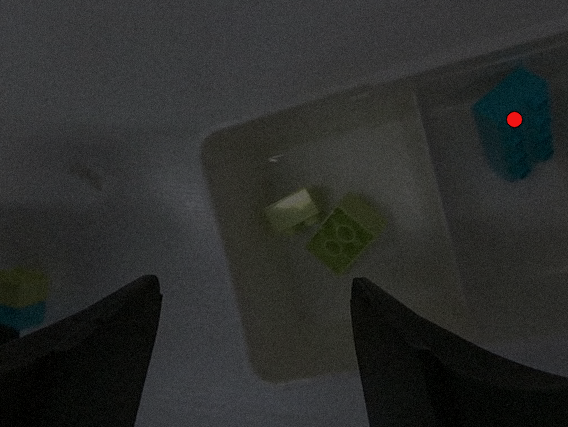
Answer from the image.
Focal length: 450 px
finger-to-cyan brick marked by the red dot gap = 16.7 centimeters.
